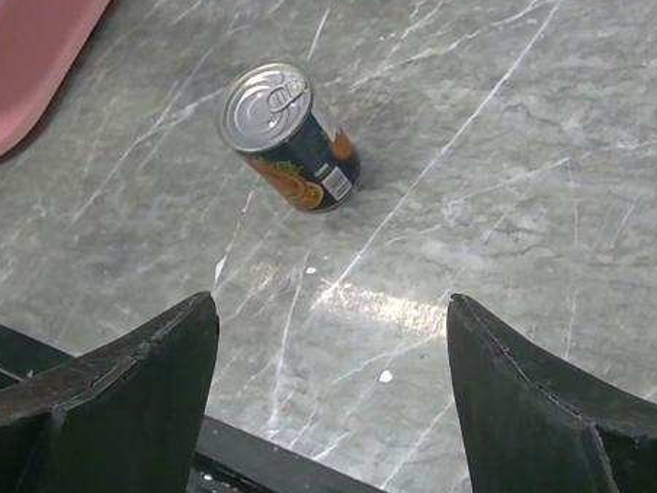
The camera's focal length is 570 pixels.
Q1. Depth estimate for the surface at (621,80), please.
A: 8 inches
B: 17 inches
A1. B

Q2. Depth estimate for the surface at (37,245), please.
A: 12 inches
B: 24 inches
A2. B

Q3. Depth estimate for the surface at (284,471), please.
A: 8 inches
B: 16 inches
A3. B

